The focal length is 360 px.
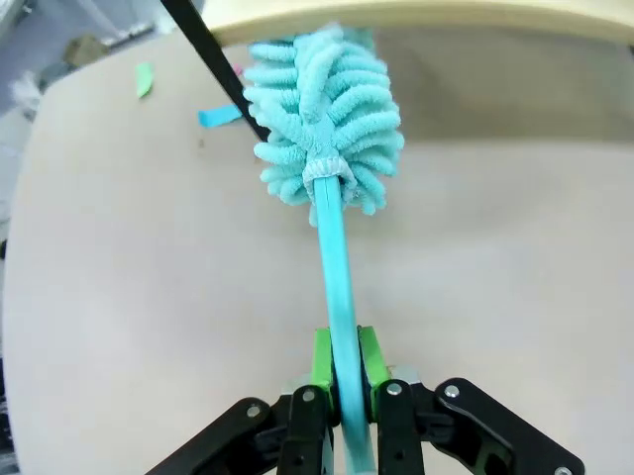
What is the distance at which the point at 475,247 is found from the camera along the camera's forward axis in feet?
0.819

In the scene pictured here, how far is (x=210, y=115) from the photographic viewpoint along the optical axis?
1.022ft

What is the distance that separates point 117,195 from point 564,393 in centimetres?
43.1

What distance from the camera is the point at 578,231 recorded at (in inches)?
9.31

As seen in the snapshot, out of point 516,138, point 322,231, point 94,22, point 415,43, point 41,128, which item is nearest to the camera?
point 322,231

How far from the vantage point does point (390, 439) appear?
0.081 metres

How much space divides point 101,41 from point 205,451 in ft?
7.906

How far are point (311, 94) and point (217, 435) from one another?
0.116 m

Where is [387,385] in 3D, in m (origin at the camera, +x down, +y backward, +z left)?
(0.044, -0.105, -0.021)

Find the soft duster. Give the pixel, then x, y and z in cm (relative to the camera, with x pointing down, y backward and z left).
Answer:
[322,119], at (-4.6, -12.8, -0.1)

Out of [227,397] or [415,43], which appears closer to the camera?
[227,397]

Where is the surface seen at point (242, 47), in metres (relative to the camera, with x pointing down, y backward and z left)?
(-0.202, -0.327, 0.081)

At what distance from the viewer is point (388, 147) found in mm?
140

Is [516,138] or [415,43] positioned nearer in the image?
[516,138]

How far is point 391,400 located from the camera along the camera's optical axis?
0.097m

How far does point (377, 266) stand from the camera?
0.850 feet

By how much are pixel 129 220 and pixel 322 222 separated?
0.254 metres

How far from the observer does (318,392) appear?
0.343ft
